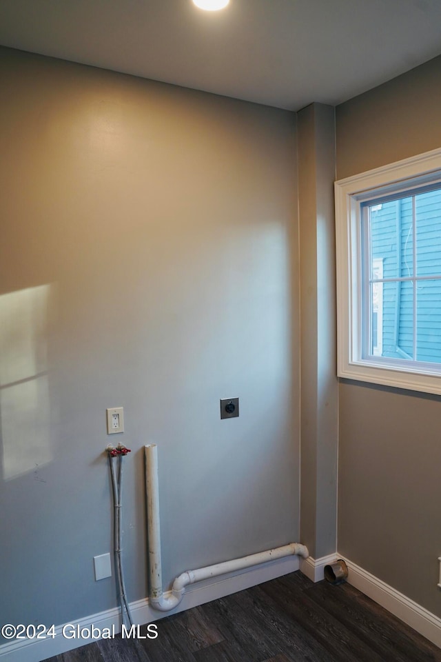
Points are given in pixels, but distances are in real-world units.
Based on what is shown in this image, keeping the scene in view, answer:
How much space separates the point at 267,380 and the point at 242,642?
1.22 m

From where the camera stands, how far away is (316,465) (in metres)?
2.51

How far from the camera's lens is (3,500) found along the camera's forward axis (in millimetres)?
1898

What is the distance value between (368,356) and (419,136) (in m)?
1.10

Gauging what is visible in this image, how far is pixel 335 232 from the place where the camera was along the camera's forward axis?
249 centimetres

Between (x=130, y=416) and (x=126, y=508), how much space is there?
43cm

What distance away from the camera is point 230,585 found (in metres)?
2.42

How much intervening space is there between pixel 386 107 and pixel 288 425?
1.70m

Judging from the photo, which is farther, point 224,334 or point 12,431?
point 224,334

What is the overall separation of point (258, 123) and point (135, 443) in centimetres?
176

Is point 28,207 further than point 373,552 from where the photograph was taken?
No

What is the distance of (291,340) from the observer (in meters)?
2.57

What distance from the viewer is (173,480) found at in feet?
7.41

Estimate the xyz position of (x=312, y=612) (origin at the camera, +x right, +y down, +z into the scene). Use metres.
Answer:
(0.45, 1.38, 2.25)

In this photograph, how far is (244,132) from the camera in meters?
2.40

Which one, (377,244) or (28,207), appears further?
(377,244)

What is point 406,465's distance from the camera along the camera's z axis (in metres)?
2.20

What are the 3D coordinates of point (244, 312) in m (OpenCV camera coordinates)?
(0.12, -0.10, 2.42)

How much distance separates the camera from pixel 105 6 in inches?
63.2

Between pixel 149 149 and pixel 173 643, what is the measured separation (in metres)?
2.25

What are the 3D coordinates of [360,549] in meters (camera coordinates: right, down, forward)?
(0.75, 1.17, 2.46)
